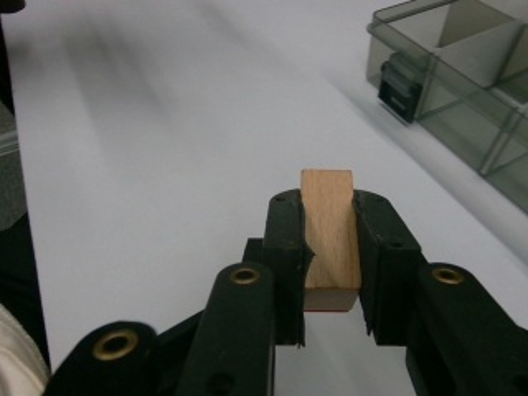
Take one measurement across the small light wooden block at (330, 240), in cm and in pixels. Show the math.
True size ≈ 3.4 cm
Endpoints: (329, 170), (332, 310)
Apparent size = √((332 − 329)² + (310 − 170)²) = 140 px
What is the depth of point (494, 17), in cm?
19.8
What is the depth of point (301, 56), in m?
0.245
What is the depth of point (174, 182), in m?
0.179
